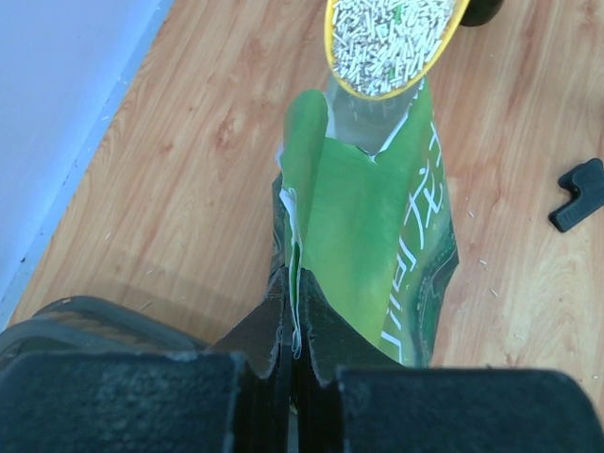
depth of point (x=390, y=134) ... 20 centimetres
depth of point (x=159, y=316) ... 42 centimetres
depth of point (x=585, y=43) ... 45 centimetres
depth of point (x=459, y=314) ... 38 centimetres
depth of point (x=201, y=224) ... 45 centimetres
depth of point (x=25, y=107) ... 43 centimetres
